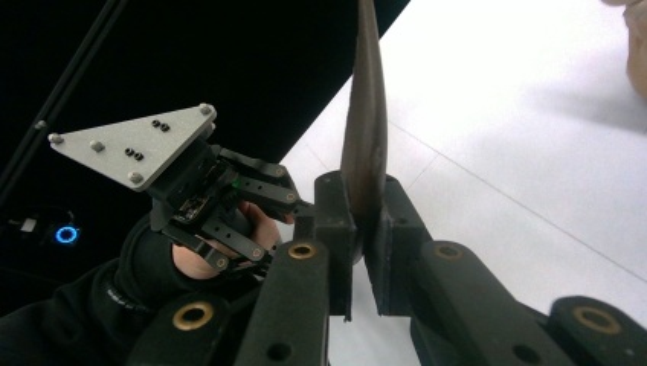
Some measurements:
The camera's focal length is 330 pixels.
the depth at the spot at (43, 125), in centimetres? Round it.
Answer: About 82 centimetres
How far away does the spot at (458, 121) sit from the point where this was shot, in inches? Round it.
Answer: About 12 inches
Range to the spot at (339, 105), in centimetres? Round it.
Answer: About 49 centimetres
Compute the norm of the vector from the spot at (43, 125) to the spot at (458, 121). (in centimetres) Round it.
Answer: About 97 centimetres
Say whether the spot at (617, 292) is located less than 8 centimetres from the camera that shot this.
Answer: No
